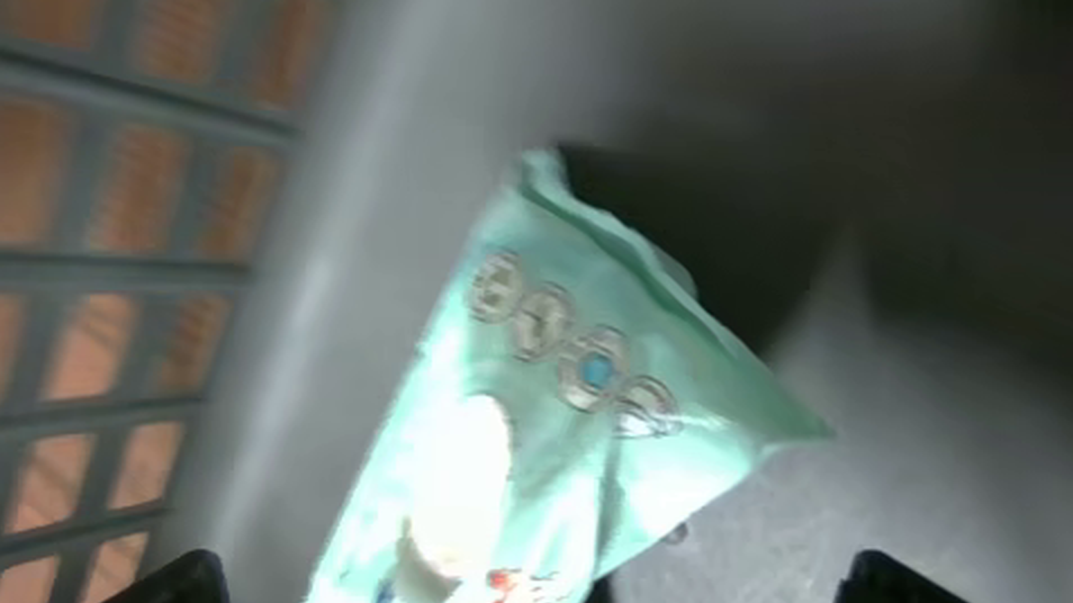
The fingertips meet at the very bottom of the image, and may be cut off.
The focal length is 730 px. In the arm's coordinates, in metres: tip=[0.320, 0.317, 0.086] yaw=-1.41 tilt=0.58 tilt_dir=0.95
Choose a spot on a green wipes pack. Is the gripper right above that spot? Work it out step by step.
Green wipes pack: pixel (590, 412)
Where the gripper would land: (582, 541)
Error right in the image ≈ 0.000 m
Error up in the image ≈ 0.021 m
Image right, in the arm's axes = (cos(yaw), sin(yaw)) = (cos(-1.41), sin(-1.41)) = (0.160, -0.987)
Image up, in the arm's axes = (-sin(yaw), cos(yaw)) = (0.987, 0.160)
Move = error right × image right + error up × image up = 0.000 × (0.160, -0.987) + 0.021 × (0.987, 0.160) = (0.021, 0.003) m
Goal = tip + move = (0.320, 0.317) + (0.021, 0.003) = (0.341, 0.320) m
Length of the move = √(0.021² + 0.003²) = 0.021 m
Lined up (within 0.02 m)? 0.021 ≥ 0.02, so no
